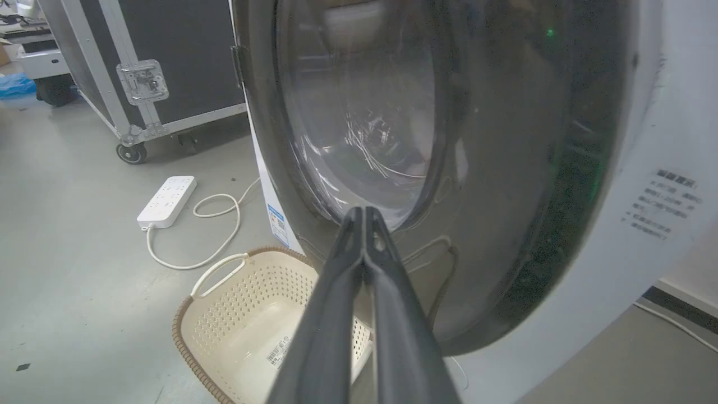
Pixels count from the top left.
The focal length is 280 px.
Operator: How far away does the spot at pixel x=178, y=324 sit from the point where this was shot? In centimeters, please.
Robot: About 41.6 centimeters.
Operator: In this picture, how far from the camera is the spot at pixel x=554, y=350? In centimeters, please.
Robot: About 27.6 centimeters.
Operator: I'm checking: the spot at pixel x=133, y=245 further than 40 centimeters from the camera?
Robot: Yes.
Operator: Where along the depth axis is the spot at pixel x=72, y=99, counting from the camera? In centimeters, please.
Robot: About 162.4 centimeters.
